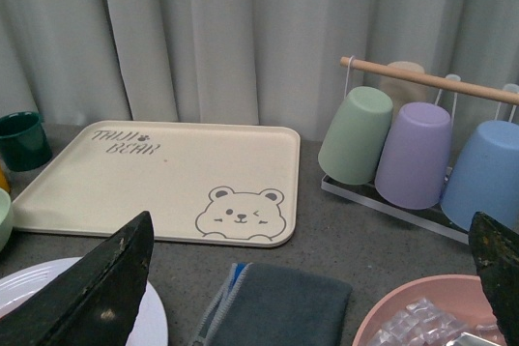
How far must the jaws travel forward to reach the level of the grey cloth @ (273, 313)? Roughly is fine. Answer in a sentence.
In the gripper's forward direction, the gap from the tips to the grey cloth measures 6 in.
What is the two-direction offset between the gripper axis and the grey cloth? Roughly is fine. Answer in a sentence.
Pointing the fingers straight at the grey cloth calls for a shift of 0 in left and 10 in down.
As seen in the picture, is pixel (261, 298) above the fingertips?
Nope.
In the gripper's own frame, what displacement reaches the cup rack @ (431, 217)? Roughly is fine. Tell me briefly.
Shift 8 in right, 10 in down and 11 in forward.
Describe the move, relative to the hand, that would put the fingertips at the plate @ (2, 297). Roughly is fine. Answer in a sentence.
Using the gripper's own axes, the move from the fingertips to the plate @ (2, 297) is 11 in left, 11 in down and 7 in forward.
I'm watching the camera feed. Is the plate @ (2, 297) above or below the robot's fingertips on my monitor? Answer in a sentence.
The plate @ (2, 297) appears below the robot's fingertips in the picture.
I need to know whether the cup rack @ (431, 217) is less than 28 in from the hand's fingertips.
yep
